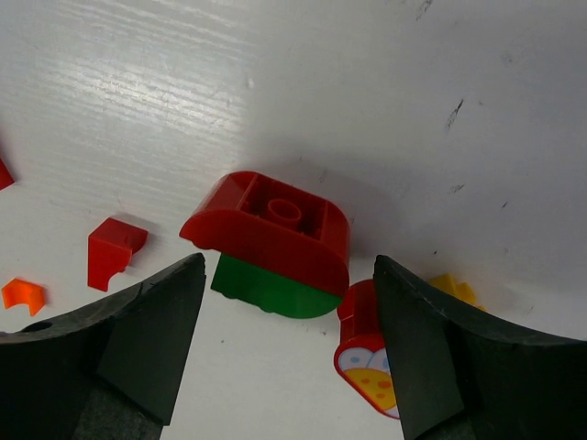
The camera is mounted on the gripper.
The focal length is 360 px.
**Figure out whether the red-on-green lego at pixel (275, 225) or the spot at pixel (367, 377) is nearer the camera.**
the red-on-green lego at pixel (275, 225)

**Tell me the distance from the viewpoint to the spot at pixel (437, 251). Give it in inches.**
6.0 inches

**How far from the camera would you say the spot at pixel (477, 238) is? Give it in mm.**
147 millimetres

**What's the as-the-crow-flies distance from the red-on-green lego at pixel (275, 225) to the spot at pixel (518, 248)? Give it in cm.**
10.3 centimetres

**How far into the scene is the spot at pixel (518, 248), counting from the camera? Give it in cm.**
14.7 centimetres

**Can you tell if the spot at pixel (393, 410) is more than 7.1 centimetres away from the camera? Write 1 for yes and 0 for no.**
1

